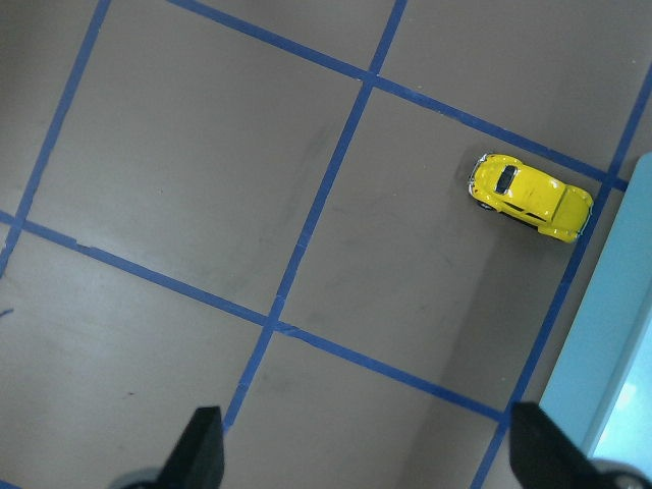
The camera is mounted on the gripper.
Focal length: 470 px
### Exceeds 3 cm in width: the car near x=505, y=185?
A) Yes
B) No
A)

